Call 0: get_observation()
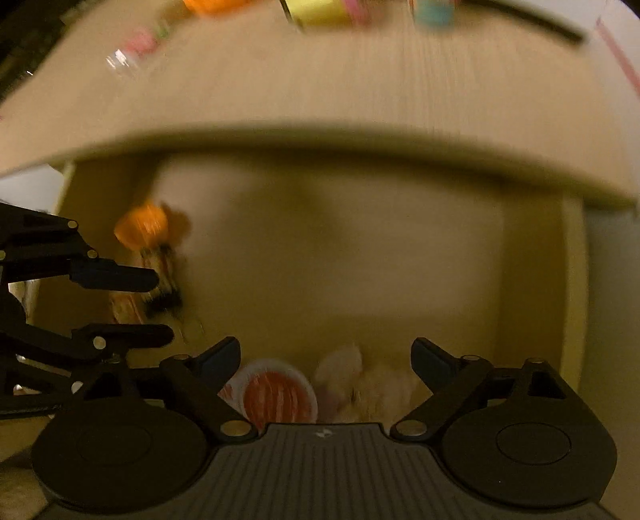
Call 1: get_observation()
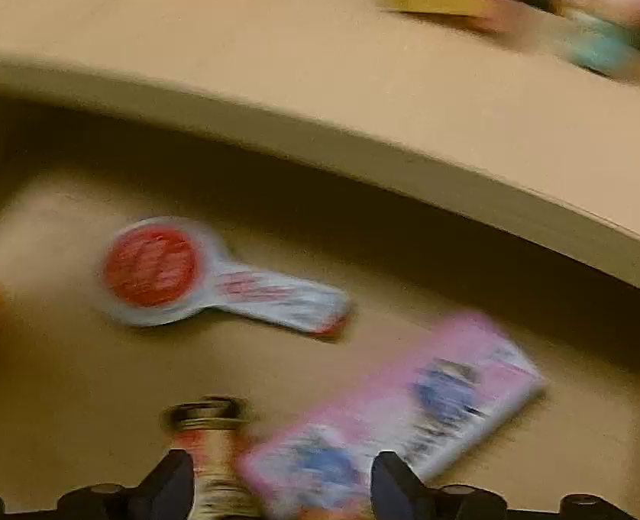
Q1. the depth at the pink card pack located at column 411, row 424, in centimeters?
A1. 20.8

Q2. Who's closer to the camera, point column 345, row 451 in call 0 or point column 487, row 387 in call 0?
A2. point column 345, row 451 in call 0

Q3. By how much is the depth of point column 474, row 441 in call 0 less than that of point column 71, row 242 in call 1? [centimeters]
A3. 21.0

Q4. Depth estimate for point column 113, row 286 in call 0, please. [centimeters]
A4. 14.2

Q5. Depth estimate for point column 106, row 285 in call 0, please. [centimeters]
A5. 13.9

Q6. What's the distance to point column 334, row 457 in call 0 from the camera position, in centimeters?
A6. 4.9

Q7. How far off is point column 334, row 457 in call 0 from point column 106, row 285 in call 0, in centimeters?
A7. 15.9

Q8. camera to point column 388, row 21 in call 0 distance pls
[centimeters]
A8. 14.7

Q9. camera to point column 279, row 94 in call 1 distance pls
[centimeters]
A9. 14.7

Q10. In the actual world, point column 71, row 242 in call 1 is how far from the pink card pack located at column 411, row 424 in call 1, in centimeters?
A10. 17.9

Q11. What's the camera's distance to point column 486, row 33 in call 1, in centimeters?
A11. 18.2

